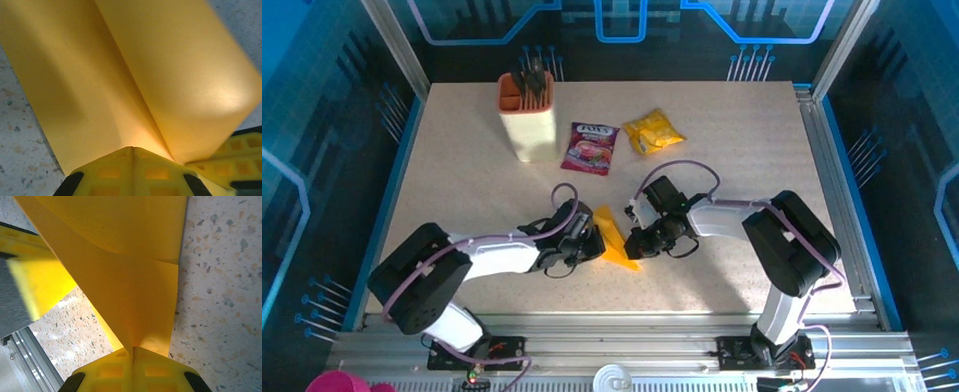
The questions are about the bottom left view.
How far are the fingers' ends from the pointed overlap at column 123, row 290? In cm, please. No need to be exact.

4

